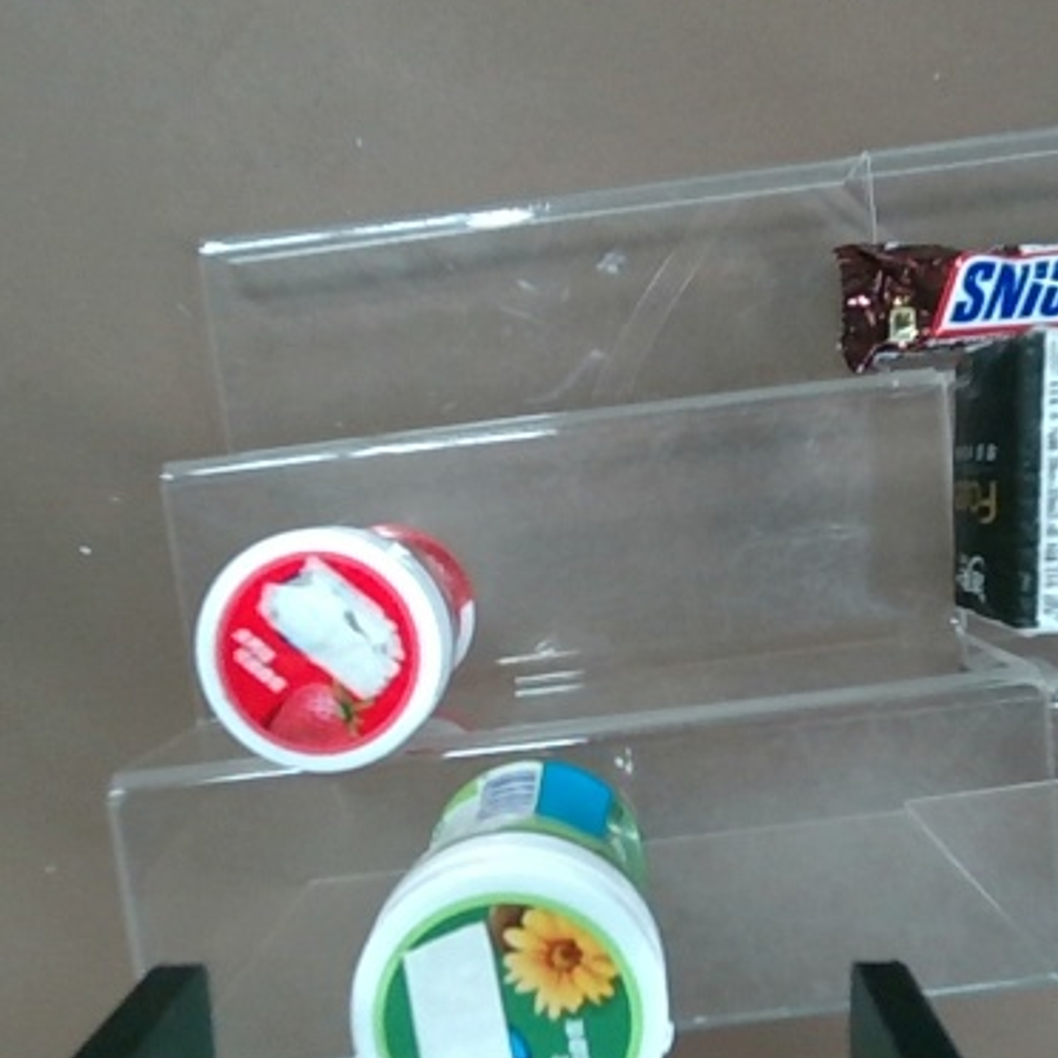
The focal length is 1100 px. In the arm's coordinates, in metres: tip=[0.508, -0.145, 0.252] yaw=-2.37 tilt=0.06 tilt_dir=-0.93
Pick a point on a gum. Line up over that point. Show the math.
Gum: pixel (510, 1013)
Going straight down, the gripper lands at: (546, 903)
Gap right in the picture ≈ -0.007 m
Gap up in the picture ≈ -0.018 m
Picture right, in the arm's axes = (cos(yaw), sin(yaw)) = (cos(-2.37), sin(-2.37)) = (-0.717, -0.697)
Picture up, in the arm's axes = (-sin(yaw), cos(yaw)) = (0.697, -0.717)
Move = gap right × picture right + gap up × picture up = -0.007 × (-0.717, -0.697) + (-0.018) × (0.697, -0.717) = (-0.008, 0.018) m
Goal = tip + move = (0.508, -0.145) + (-0.008, 0.018) = (0.500, -0.127) m
Distance to move = √((-0.008)² + 0.018²) = 0.01970 m
Already lined up (within 0.02 m)? 0.01970 < 0.02, so yes
